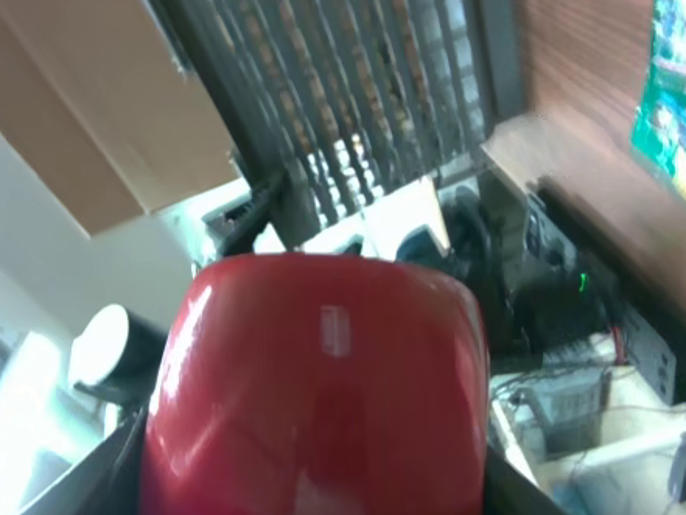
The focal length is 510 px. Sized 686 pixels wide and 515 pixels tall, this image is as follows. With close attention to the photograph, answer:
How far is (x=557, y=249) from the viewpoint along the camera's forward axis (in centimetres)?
49.5

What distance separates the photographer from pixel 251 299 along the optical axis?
0.251 ft

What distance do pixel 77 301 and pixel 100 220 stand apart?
74.27 inches

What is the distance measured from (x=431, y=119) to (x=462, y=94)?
3.6 cm

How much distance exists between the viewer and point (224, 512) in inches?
2.70

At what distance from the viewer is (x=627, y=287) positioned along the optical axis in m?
0.418

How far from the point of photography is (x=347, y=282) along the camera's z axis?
0.078 m

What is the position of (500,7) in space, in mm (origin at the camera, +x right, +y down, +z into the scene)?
(136, -219, 450)

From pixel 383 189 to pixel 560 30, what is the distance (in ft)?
0.684

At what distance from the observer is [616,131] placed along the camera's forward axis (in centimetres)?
37.2

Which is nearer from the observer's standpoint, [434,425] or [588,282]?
[434,425]

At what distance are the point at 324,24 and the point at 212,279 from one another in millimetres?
386

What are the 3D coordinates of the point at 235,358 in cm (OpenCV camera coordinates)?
(-1.6, 1.5, 7.3)

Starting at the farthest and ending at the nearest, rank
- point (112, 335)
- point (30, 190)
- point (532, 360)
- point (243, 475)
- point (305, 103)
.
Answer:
point (30, 190)
point (305, 103)
point (532, 360)
point (112, 335)
point (243, 475)

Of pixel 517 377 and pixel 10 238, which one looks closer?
pixel 517 377

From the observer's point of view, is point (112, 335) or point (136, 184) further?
point (136, 184)

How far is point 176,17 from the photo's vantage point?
0.376m

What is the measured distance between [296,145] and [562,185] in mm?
263

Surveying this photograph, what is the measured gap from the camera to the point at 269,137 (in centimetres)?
45.6

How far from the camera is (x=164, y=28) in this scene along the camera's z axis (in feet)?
1.211

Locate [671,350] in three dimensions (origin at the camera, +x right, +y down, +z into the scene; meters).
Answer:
(0.217, 0.062, 0.353)

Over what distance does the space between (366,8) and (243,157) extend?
0.536 ft

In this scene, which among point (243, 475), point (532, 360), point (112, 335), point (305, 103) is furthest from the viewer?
point (305, 103)
